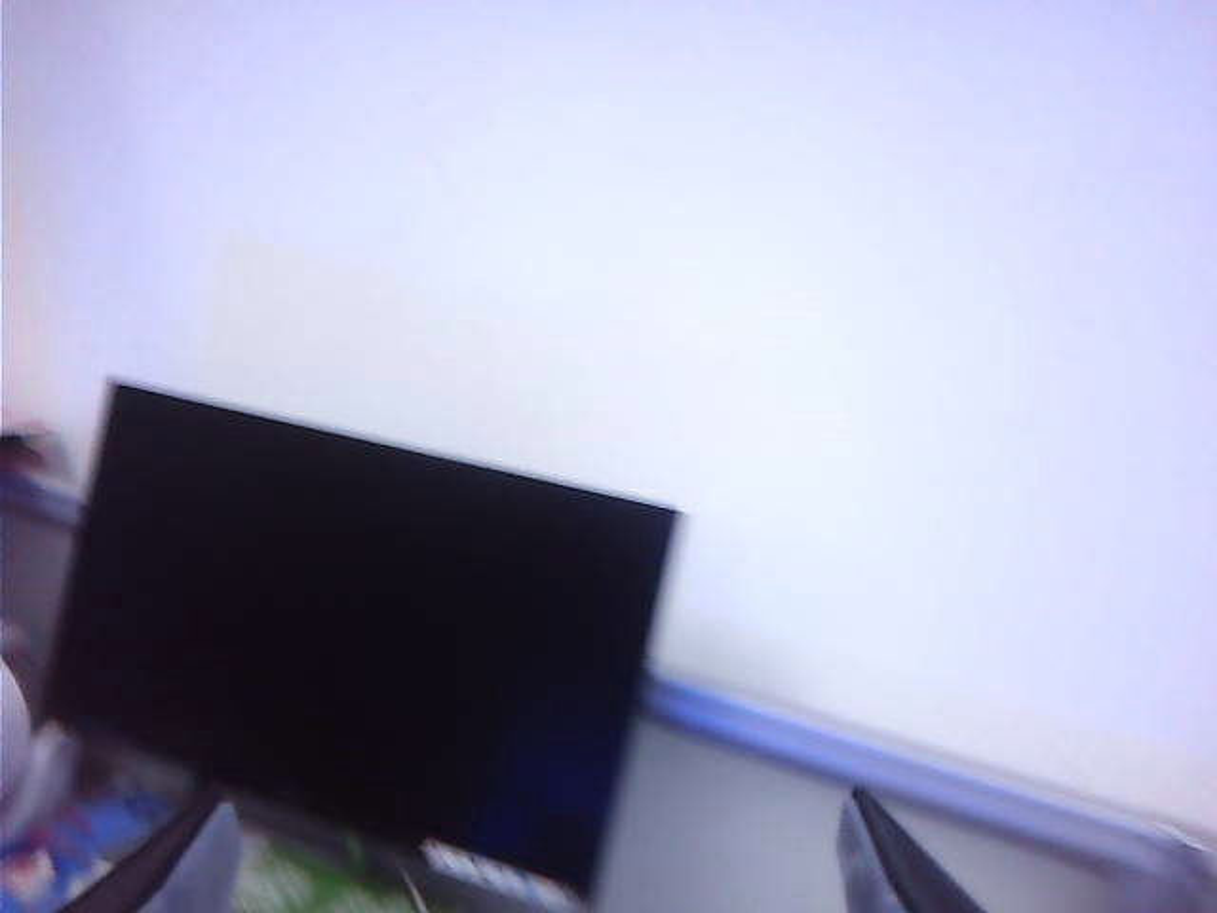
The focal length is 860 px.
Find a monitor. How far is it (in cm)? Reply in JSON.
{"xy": [364, 630], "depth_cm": 70.8}
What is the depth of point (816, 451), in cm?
71.2
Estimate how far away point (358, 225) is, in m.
0.830
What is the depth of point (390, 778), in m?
0.702
